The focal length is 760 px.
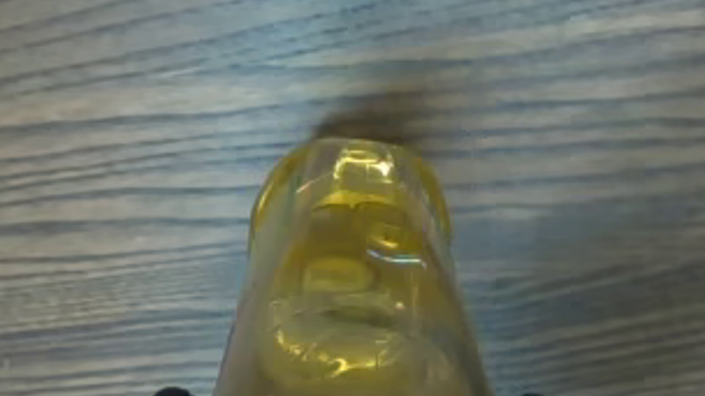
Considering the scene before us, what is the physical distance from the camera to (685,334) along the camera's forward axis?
0.228 meters

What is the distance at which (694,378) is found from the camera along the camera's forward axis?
9.07 inches

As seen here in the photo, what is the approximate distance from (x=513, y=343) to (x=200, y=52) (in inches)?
5.04

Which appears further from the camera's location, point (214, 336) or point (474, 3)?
point (214, 336)

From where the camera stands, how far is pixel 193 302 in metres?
0.234

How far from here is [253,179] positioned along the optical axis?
22.5 centimetres

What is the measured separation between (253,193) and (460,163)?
0.202 ft

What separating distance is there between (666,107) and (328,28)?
99mm

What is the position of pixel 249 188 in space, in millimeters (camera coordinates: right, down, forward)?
(-31, -3, 225)

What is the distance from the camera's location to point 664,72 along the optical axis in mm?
211

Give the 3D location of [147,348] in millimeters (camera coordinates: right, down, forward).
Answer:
(-65, 47, 239)

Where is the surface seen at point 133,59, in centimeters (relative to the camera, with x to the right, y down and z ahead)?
(-6.4, -4.1, 21.9)

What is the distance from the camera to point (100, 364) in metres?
0.241

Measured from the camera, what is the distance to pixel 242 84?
0.219 metres

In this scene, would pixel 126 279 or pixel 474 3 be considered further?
pixel 126 279

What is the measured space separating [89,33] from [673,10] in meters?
0.167

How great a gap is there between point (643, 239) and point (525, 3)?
3.05 inches

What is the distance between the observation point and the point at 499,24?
8.29 inches

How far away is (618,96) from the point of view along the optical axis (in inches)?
8.39

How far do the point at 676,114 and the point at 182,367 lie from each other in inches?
6.57
